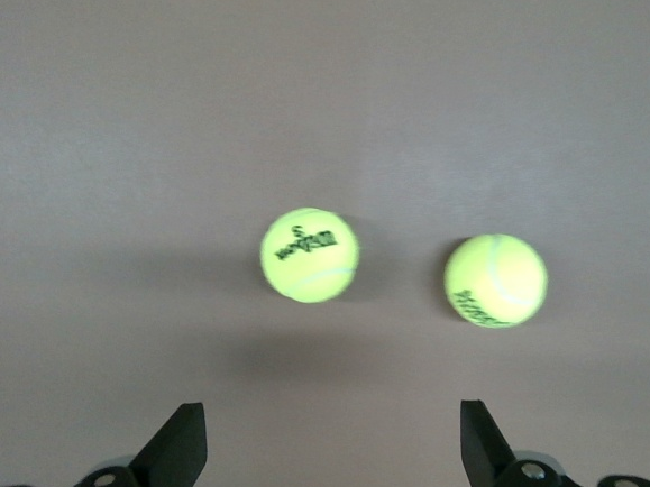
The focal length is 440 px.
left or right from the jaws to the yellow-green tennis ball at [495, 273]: Right.
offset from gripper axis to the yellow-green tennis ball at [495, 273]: Right 10 centimeters, up 3 centimeters.
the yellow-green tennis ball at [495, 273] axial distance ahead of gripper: 13 centimeters.
